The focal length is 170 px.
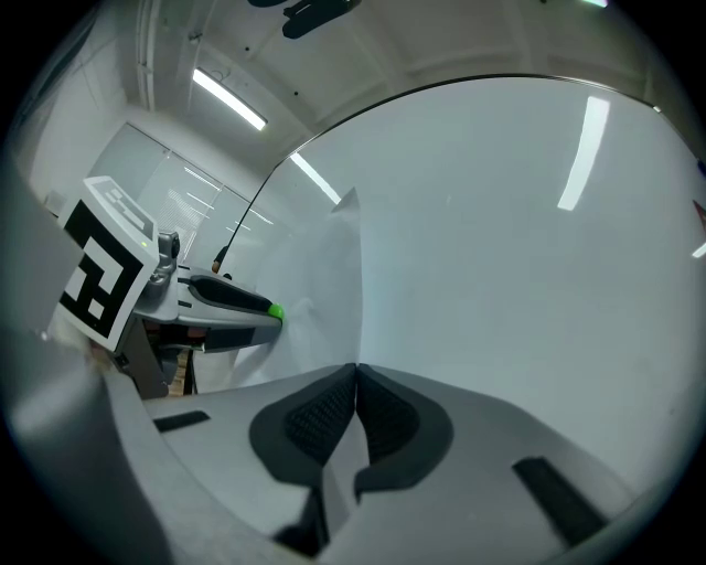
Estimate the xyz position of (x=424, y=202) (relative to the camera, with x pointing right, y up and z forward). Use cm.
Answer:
(5.8, 6.7, 12.7)

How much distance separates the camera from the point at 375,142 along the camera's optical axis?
212 millimetres

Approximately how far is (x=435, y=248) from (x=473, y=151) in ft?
0.376

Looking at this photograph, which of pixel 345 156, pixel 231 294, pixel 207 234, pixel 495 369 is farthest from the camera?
pixel 207 234

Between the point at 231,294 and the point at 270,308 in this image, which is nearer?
the point at 231,294

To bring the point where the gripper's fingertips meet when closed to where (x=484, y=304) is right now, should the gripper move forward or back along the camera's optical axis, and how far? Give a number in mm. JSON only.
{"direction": "back", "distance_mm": 26}

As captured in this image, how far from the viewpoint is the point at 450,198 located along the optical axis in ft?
0.374

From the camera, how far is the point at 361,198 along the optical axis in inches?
6.95

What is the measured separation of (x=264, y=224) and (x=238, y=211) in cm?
332.5

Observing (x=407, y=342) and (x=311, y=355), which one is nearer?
(x=407, y=342)

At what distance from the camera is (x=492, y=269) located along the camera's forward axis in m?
0.083

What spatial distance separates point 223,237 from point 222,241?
0.066 metres

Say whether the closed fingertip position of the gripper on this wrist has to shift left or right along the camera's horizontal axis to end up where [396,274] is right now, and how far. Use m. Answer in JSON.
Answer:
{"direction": "right", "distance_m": 0.037}

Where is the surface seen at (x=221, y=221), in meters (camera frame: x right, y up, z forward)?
(-2.518, 1.134, 2.544)

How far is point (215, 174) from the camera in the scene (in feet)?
7.536

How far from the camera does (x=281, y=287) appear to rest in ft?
0.647

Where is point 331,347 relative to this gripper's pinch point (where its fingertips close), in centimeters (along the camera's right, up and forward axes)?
(-1.3, -0.3, 2.8)

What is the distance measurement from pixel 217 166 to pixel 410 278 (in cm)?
409.4

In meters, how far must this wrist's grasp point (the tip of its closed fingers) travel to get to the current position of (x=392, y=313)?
0.045

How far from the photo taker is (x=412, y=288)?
109 mm

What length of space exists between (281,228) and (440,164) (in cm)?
25.8

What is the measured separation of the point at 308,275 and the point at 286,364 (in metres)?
0.094

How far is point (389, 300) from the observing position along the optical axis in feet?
0.376

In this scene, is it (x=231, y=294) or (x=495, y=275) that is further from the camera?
(x=231, y=294)

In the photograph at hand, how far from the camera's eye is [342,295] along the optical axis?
0.142 meters

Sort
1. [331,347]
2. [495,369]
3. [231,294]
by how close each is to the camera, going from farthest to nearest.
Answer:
[231,294], [331,347], [495,369]

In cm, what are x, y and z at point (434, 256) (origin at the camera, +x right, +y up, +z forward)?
(5.4, 1.7, 10.8)
